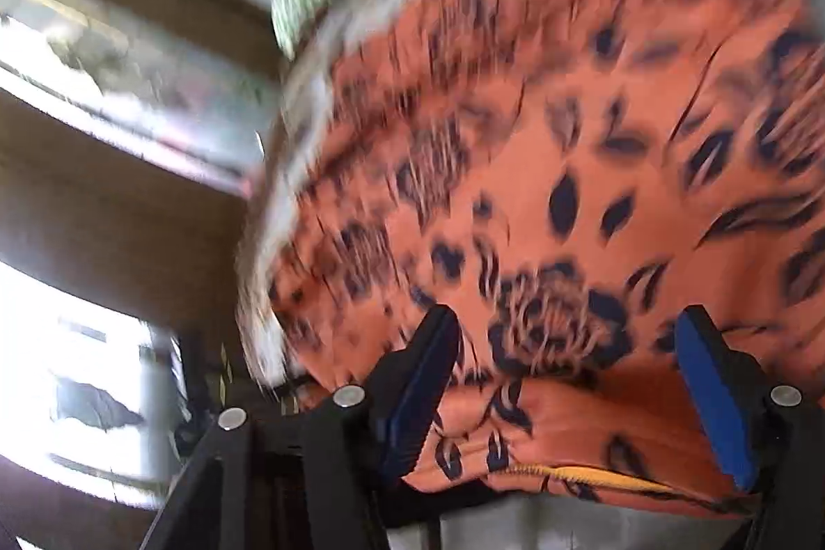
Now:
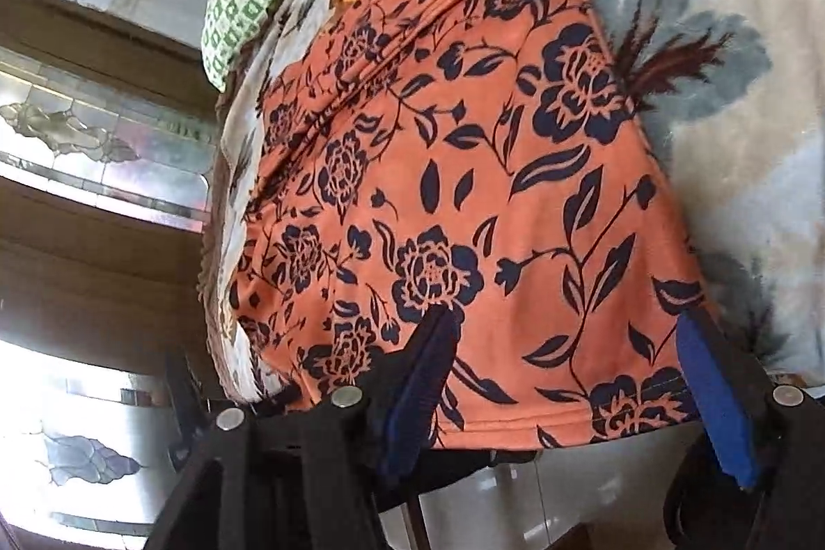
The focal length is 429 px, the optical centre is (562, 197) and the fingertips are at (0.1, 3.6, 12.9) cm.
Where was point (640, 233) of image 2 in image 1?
out of view
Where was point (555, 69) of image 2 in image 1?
[772, 86]
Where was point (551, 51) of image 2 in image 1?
[765, 63]
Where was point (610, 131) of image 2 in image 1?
out of view
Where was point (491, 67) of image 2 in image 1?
[663, 68]
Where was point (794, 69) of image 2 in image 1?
out of view
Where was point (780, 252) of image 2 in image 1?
out of view
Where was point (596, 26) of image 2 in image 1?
[818, 42]
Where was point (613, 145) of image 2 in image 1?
out of view
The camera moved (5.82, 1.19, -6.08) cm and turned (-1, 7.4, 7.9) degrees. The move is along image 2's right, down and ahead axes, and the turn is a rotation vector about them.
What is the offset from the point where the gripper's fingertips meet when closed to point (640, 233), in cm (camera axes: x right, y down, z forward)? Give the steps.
In image 1: out of view, so can't triangulate
Depth ≈ 17.9 cm
Right of the camera = (x - centre x) * depth / focal length = (640 - 562) * 17.9 / 429 = 3.3 cm
Down from the camera = (y - centre y) * depth / focal length = (233 - 197) * 17.9 / 429 = 1.5 cm
From the fingertips = (right, down, depth) - fingertips = (3.3, 1.5, 17.9) - (0.1, 3.6, 12.9) = (3.2, -2.1, 5.0) cm
Between the fingers? no
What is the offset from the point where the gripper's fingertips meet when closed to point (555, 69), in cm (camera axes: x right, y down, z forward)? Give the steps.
In image 1: (772, 86)
Lens distortion: too large to triangulate
Depth ≈ 21.6 cm
Right of the camera ≈ -0.3 cm
Down from the camera ≈ -6.6 cm
From the fingertips = (right, down, depth) - fingertips = (-0.3, -6.6, 21.6) - (0.1, 3.6, 12.9) = (-0.4, -10.2, 8.7) cm
Between the fingers? no
